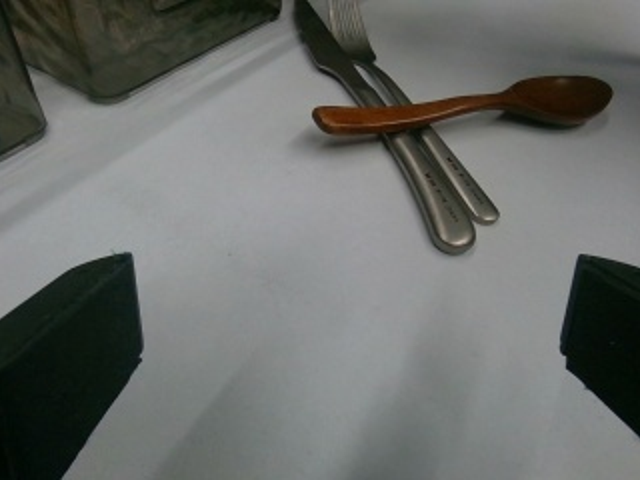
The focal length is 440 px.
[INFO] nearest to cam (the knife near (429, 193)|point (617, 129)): The knife near (429, 193)
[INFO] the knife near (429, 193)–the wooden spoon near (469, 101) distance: 2.7 inches
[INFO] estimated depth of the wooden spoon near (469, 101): 8.8 inches
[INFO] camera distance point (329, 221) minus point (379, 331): 1.1 inches
